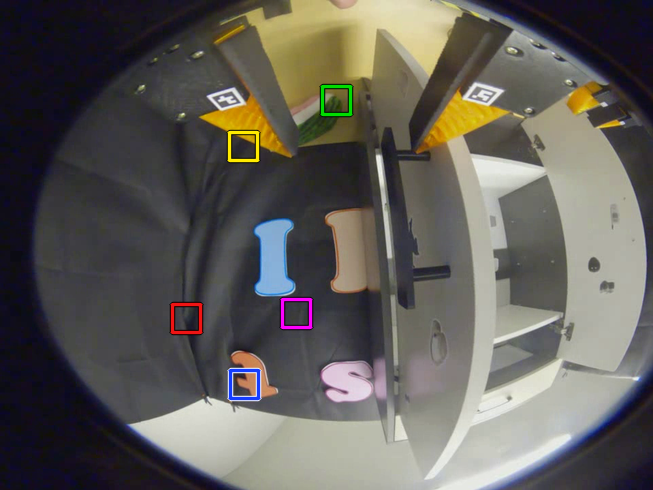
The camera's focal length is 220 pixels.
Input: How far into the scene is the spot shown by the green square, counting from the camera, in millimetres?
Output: 505 mm
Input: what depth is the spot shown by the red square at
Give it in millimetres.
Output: 729 mm
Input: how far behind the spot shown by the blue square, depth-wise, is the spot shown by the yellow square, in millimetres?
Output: 156 mm
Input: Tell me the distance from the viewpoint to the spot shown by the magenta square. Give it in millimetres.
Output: 700 mm
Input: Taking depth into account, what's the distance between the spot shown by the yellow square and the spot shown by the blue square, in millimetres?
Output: 1132 mm
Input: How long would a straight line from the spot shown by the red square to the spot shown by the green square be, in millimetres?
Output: 1052 mm
